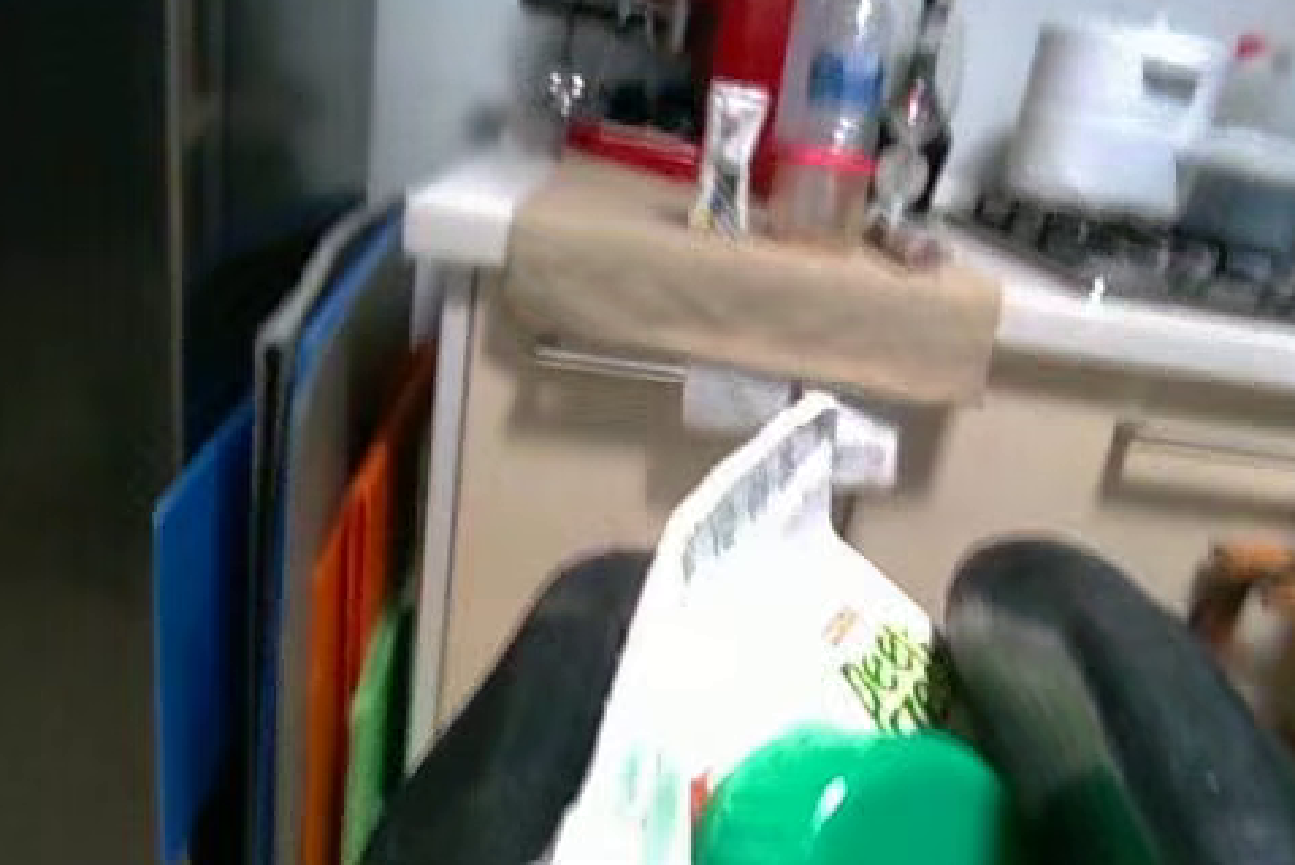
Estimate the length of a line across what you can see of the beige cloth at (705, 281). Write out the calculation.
Actual size ~ 33.4 cm
Endpoints: (513, 233), (989, 352)
Apparent size = sqrt((989 - 513)**2 + (352 - 233)**2) = 491 px
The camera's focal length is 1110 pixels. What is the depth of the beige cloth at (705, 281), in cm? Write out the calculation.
Depth = focal length * actual size / apparent size = 1110 * 33.4 / 491 = 75.5 cm
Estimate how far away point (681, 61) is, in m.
1.086
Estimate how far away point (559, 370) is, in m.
0.761
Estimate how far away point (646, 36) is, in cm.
105.4
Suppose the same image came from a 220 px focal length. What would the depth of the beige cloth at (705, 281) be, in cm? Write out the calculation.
Depth = focal length * actual size / apparent size = 220 * 33.4 / 491 = 15.0 cm
